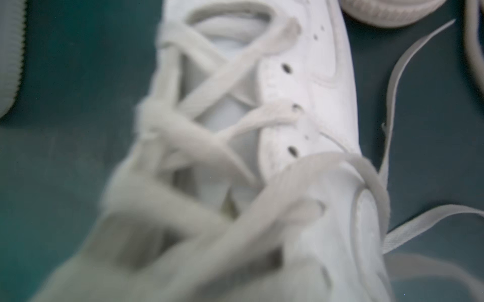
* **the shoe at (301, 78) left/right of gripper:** right
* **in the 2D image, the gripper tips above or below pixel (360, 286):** above
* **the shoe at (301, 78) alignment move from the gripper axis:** 2.2 centimeters to the right, 8.1 centimeters up
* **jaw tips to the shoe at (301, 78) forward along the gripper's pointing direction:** 0.8 centimeters
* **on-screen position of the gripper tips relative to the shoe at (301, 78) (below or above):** below
